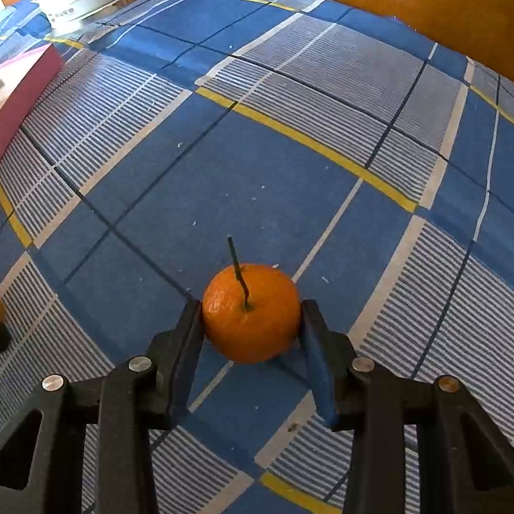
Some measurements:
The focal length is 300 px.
> narrower than 2cm, the orange mandarin? Return a boolean.
False
> Give me the range from the camera to the orange mandarin.
Around 10cm
